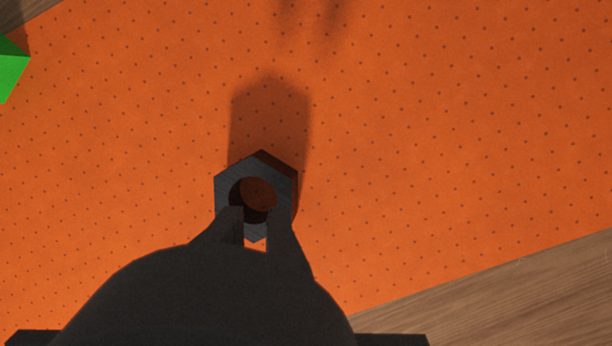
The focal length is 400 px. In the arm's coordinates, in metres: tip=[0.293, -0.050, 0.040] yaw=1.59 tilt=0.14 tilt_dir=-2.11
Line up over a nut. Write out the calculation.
Nut: pixel (266, 171)
Spot straight below the gripper: (277, 200)
Error right in the image ≈ -0.001 m
Error up in the image ≈ 0.020 m
Image right, in the arm's axes = (cos(yaw), sin(yaw)) = (cos(1.59), sin(1.59)) = (-0.019, 1.000)
Image up, in the arm's axes = (-sin(yaw), cos(yaw)) = (-1.000, -0.019)
Move = error right × image right + error up × image up = -0.001 × (-0.019, 1.000) + 0.020 × (-1.000, -0.019) = (-0.020, -0.001) m
Goal = tip + move = (0.293, -0.050) + (-0.020, -0.001) = (0.273, -0.051) m
Length of the move = √((-0.020)² + (-0.001)²) = 0.02002 m
Lined up to begin with (within 0.02 m)? 0.02002 ≥ 0.02, so no
